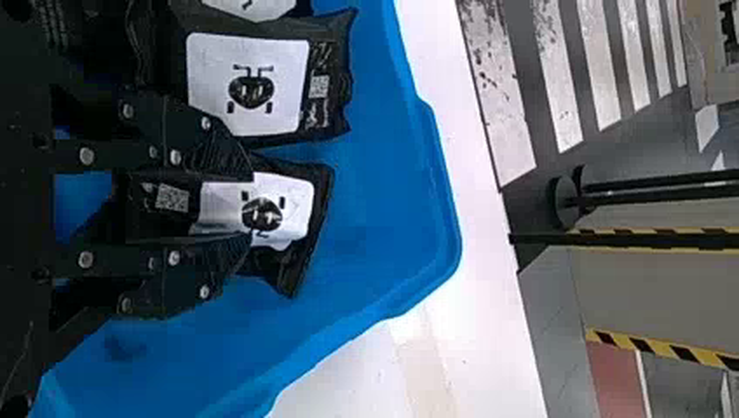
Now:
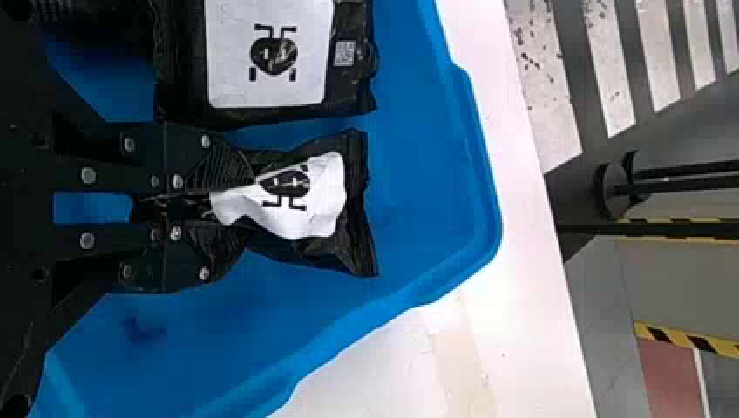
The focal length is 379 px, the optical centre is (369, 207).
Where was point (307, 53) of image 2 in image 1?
[283, 88]
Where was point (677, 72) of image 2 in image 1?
[618, 95]
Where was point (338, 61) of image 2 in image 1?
[313, 94]
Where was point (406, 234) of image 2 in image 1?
[375, 250]
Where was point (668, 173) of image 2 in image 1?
[611, 187]
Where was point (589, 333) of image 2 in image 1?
[544, 339]
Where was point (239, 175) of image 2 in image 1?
moved
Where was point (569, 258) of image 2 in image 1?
[524, 268]
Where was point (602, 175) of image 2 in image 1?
[554, 187]
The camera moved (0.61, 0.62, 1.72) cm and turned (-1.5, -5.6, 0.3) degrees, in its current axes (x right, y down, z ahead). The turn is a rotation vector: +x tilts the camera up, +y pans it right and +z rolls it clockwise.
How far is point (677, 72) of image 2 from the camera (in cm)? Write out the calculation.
Match in image 1: (618, 95)
Lens distortion: small
Without the rotation = (618, 95) rotated by (1.5, 5.6, -0.3) degrees = (677, 74)
Shift in y = 74 - 72 = 2 px, too small to triangulate
Estimated depth ~ 283.4 cm
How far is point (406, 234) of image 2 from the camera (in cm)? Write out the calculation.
Match in image 1: (375, 250)
Lens distortion: small
Without the rotation = (375, 250) rotated by (1.5, 5.6, -0.3) degrees = (412, 240)
Shift in x = 412 - 406 = 6 px, too small to triangulate
Estimated depth ~ 26.5 cm
